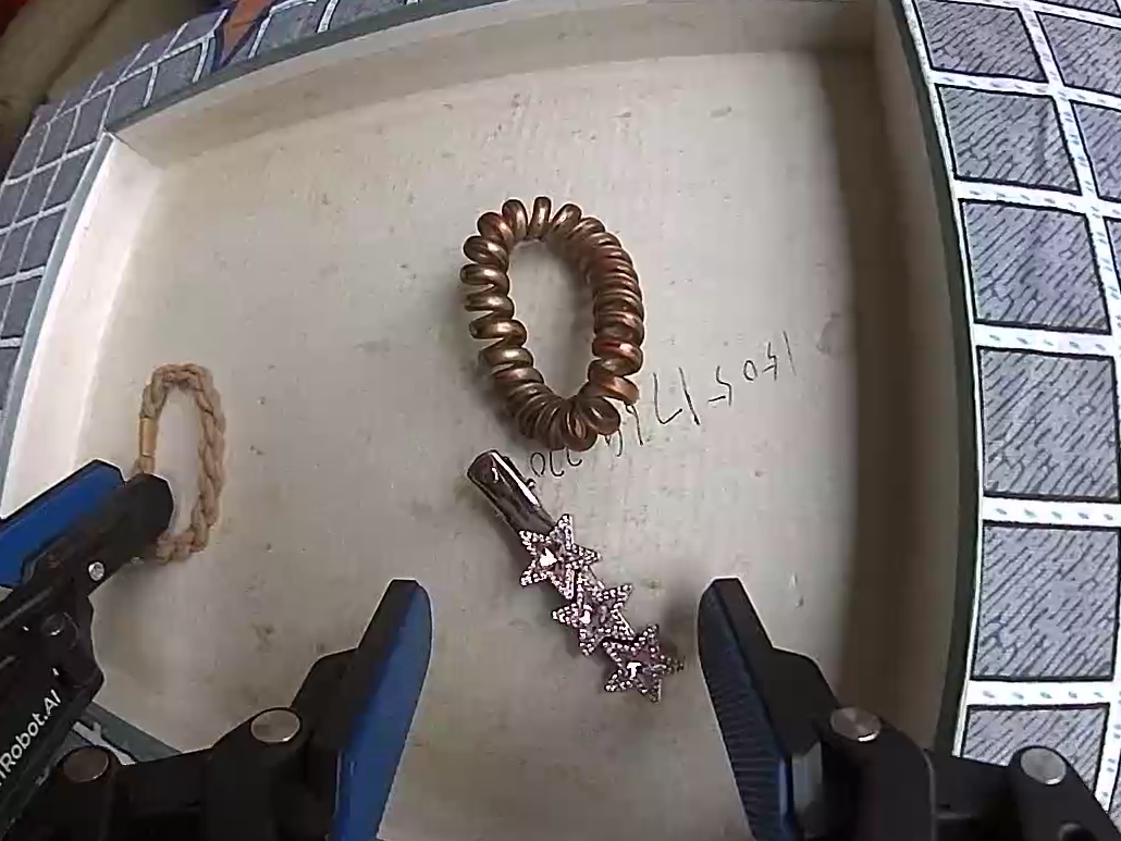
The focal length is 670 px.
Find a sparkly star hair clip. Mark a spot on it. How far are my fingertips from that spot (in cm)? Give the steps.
Where the fingertips would meet: pixel (566, 614), depth ≈ 12.9 cm
Sparkly star hair clip: pixel (593, 607), depth ≈ 13.5 cm
Forward = object depth - fingertip depth = 13.5 - 12.9 = 0.6 cm
Right of the fingertips ≈ 0.6 cm
Down from the fingertips ≈ 0.0 cm
Total distance = sqrt(forward^2 + right^2 + down^2) = sqrt(0.6^2 + 0.6^2 + 0.0^2) = 0.8 cm
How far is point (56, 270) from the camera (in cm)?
20.6
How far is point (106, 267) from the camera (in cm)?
22.7
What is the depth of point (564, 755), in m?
0.135
